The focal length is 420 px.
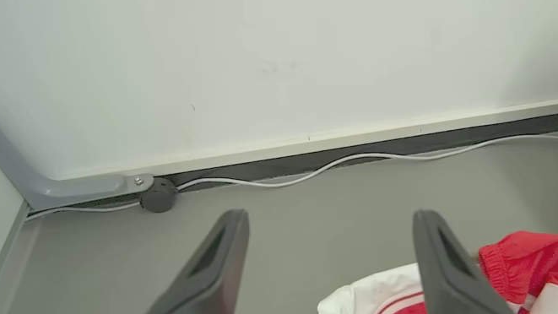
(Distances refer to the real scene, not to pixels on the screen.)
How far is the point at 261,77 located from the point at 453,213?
34.2 centimetres

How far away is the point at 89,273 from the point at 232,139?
0.918ft

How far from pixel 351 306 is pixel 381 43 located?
0.388m

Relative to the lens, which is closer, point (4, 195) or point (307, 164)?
point (4, 195)

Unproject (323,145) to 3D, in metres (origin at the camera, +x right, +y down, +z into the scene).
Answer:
(0.073, -0.018, 0.666)

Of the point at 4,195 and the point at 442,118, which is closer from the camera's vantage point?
the point at 4,195

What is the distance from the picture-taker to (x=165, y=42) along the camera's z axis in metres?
0.555

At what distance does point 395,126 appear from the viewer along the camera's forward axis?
67.1 cm

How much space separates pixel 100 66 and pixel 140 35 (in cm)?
6.9

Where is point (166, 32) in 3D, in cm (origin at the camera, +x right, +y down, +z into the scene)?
(-13.9, -15.5, 54.7)

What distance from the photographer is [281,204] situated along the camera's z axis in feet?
2.103

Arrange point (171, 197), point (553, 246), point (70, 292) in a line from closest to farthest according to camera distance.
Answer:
point (553, 246) < point (70, 292) < point (171, 197)

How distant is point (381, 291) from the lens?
36.1cm

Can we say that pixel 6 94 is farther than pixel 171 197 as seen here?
No

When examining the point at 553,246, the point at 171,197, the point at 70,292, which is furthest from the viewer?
the point at 171,197

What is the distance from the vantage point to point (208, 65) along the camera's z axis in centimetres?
58.0

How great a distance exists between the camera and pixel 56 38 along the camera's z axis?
1.749 feet

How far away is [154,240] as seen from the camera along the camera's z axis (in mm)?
615

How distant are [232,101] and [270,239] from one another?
8.15 inches

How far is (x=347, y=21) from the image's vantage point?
56.5 cm

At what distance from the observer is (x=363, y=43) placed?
1.923ft

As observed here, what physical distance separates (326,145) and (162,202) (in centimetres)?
27.2

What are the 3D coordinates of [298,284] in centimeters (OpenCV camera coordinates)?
(2.5, 16.8, 52.5)
